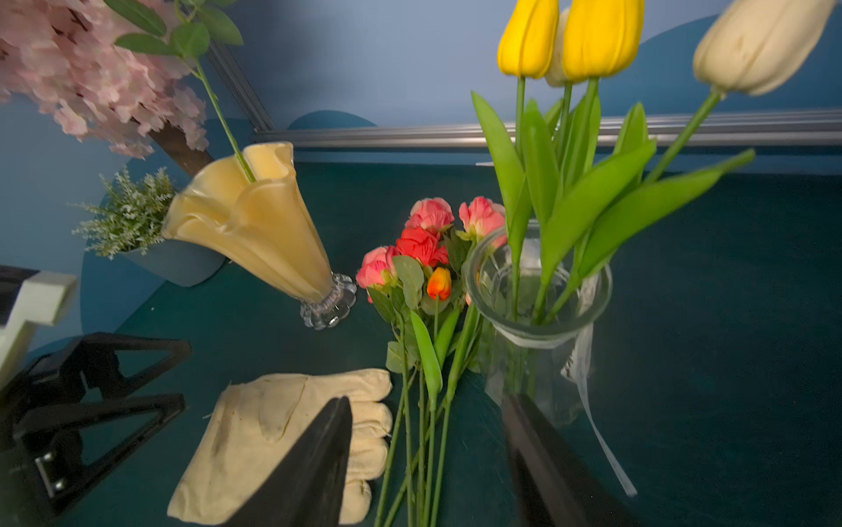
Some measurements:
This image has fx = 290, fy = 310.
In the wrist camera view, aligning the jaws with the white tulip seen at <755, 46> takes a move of 13.2 cm right and 10.3 cm up.
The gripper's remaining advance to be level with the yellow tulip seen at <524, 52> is 14.3 cm.
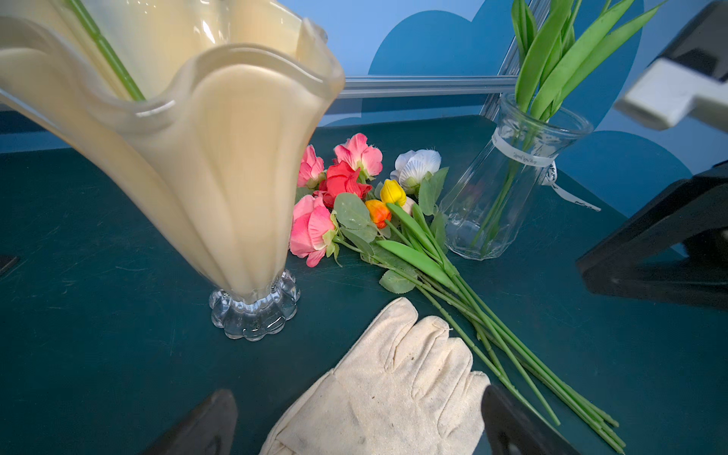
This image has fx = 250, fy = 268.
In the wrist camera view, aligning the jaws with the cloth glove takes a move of 3.2 cm right and 13.6 cm down.
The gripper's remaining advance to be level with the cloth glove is 8.3 cm.
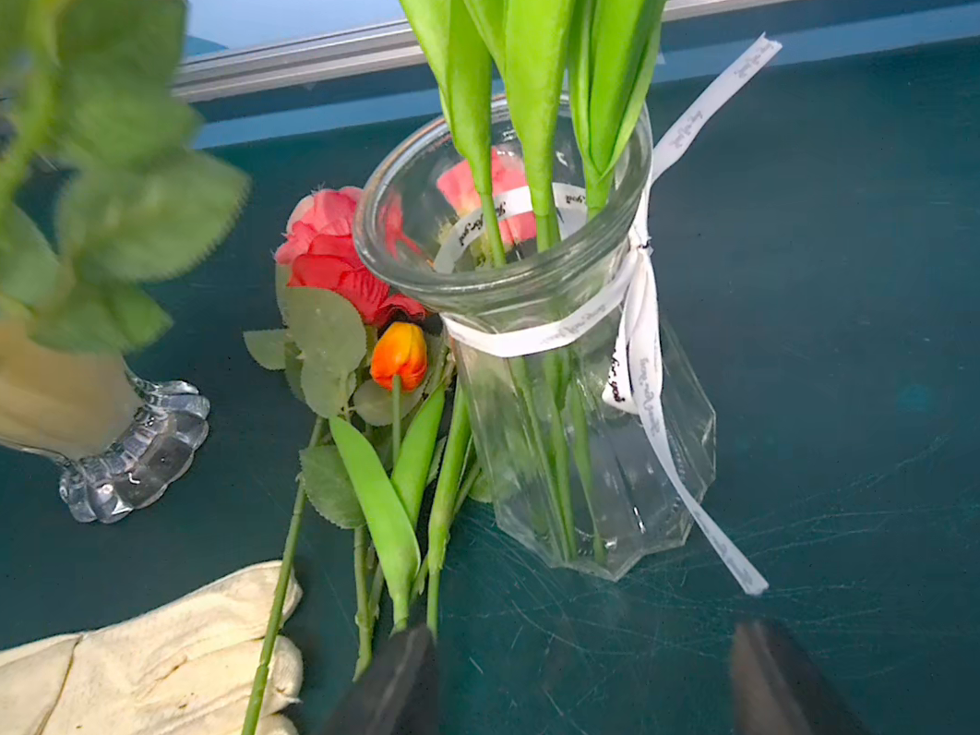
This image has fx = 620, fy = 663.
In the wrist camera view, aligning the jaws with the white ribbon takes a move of 1.8 cm right and 0.2 cm up.
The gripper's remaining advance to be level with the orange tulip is 26.8 cm.
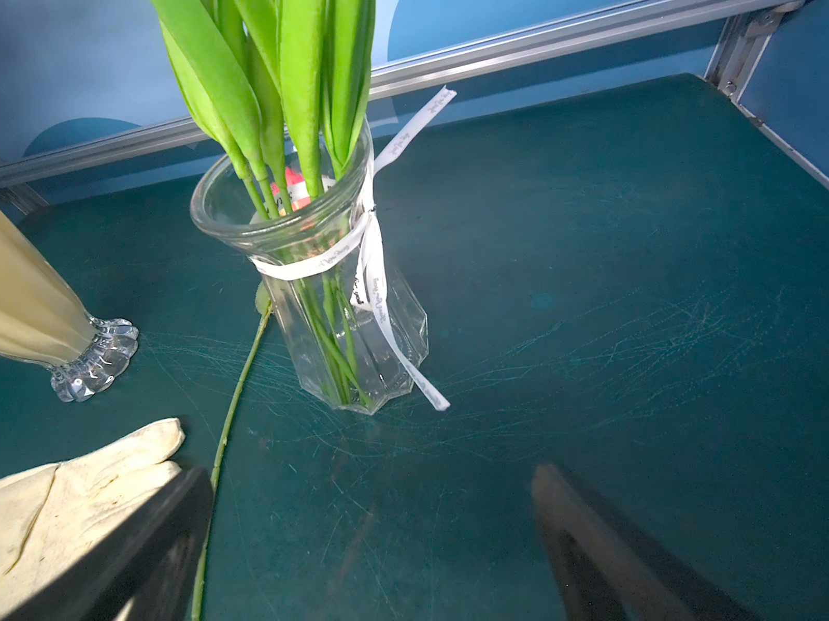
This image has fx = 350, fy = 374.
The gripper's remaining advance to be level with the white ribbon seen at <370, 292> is 11.5 cm.
